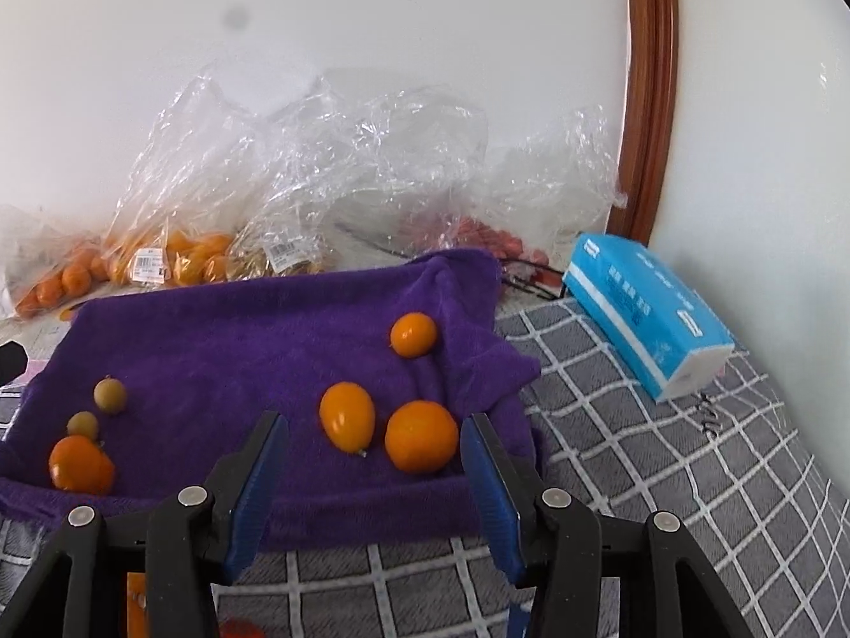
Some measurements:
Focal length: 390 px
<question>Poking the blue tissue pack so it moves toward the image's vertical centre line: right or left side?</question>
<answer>Right.</answer>
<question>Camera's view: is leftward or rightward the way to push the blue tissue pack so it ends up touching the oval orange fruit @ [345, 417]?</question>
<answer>Leftward.</answer>
